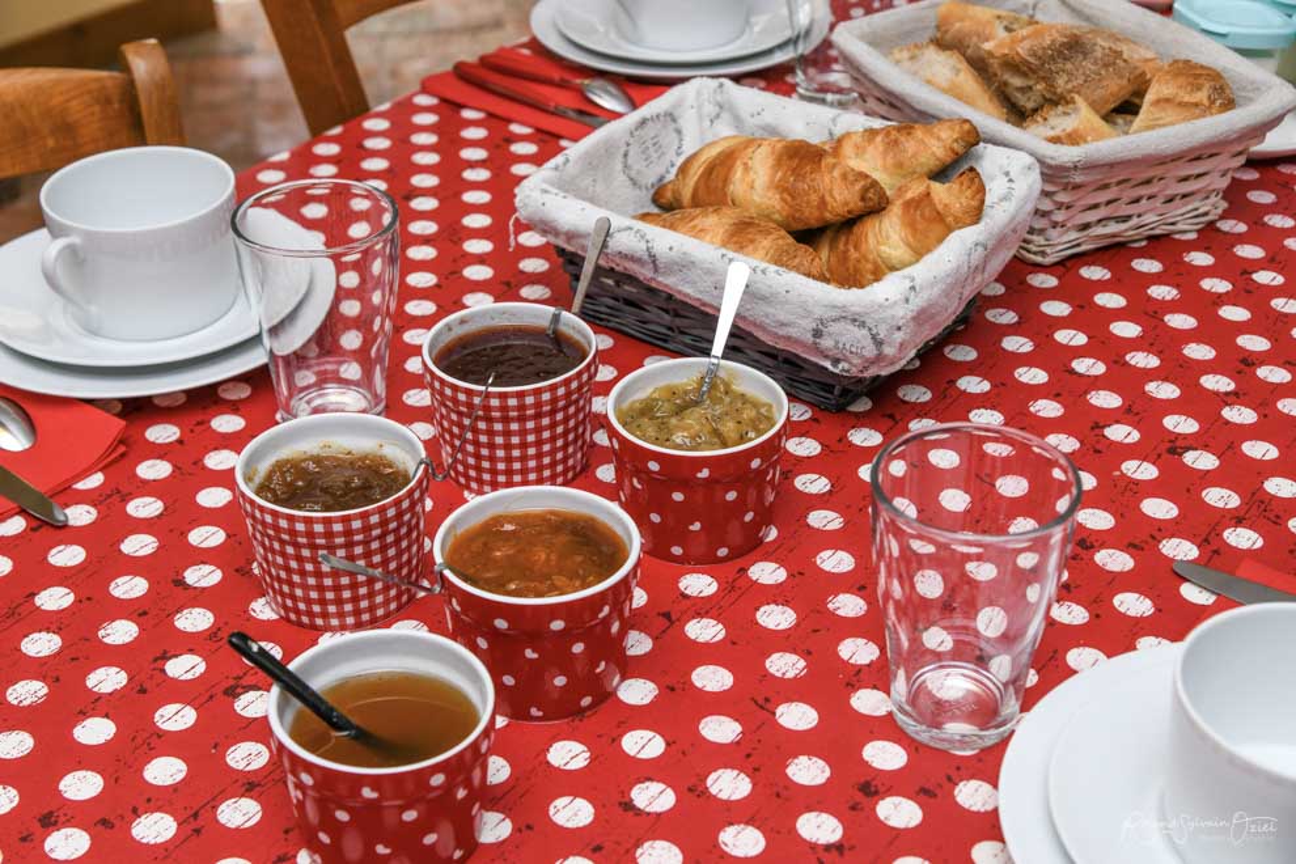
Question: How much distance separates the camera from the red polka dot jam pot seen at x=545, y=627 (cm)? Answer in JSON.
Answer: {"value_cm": 95.6}

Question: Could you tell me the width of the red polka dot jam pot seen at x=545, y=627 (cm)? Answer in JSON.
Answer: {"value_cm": 7.7}

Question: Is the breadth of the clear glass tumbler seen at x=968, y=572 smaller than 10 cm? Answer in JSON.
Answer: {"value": true}

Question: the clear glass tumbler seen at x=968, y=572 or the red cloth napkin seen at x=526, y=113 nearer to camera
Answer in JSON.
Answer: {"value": "clear glass tumbler"}

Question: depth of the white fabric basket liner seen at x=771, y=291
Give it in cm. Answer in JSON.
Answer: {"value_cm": 111.4}

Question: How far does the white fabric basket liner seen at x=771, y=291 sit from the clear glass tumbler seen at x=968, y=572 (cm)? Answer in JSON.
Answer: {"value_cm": 22.6}

